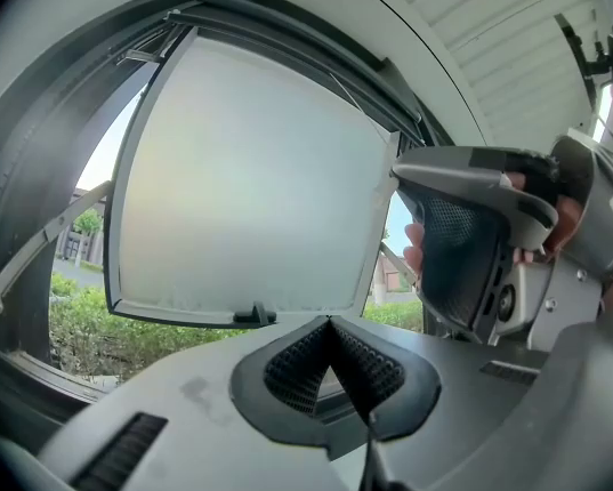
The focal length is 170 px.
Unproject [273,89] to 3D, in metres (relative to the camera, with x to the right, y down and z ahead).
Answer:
(-0.103, -0.425, 0.370)

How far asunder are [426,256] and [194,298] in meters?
0.486

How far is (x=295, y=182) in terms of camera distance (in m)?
0.455

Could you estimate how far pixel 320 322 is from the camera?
102 mm

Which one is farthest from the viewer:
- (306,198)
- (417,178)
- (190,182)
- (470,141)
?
(470,141)

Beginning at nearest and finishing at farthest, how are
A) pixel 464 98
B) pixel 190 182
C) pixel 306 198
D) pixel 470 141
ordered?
pixel 190 182
pixel 306 198
pixel 464 98
pixel 470 141

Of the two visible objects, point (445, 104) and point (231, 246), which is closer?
point (231, 246)

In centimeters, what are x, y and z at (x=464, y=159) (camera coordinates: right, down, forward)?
(8.1, -4.4, 6.2)

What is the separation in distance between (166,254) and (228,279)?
16.4 centimetres

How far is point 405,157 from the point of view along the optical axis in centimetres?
9.4

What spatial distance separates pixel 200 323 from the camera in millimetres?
389

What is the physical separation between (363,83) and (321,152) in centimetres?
26.9

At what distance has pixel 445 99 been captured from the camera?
81.3 cm

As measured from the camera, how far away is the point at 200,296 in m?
0.403

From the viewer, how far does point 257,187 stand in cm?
41.8

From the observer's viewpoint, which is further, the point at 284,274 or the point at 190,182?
the point at 284,274

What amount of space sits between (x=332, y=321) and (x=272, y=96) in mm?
539

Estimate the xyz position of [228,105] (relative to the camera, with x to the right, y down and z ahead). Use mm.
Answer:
(-204, -343, 340)

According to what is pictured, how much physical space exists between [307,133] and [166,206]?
1.352 ft

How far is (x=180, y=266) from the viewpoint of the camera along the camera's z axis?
1.228 feet

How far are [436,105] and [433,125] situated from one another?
166 mm

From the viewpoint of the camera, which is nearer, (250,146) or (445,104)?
(250,146)

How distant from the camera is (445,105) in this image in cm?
85.9
